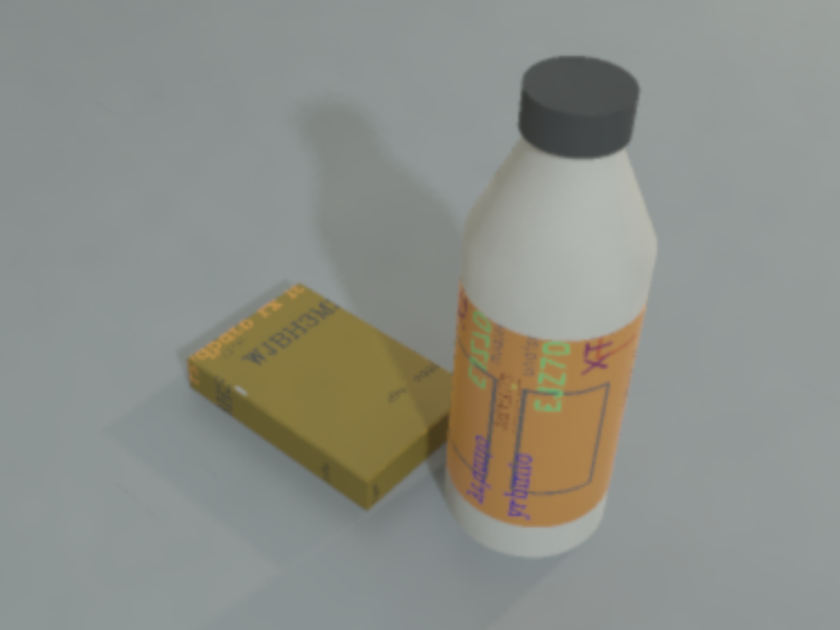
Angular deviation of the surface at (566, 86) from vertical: 90°
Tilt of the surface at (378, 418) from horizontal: 0°
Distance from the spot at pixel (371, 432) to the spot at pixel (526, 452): 0.07 m
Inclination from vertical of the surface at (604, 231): 24°
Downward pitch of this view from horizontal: 41°
